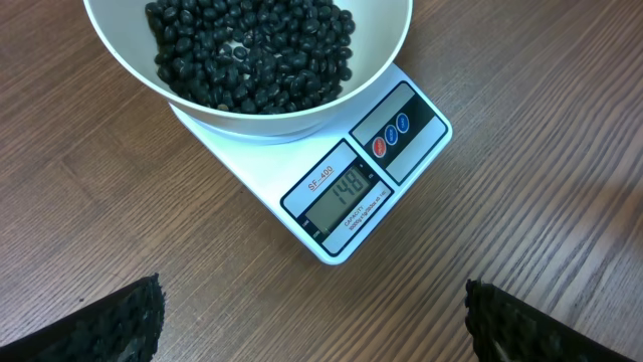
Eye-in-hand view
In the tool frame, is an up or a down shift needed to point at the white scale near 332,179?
Down.
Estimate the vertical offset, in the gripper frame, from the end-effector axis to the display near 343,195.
4.0 cm down.
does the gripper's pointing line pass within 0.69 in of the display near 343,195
No.
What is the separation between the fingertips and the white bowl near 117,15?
17.5 cm.
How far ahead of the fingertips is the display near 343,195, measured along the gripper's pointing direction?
13.7 cm.
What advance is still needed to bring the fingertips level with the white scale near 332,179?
14.2 cm.
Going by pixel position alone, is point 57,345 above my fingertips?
No.
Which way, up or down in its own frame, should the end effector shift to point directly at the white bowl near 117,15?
Up.
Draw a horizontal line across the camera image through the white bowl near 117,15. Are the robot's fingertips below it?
Yes.
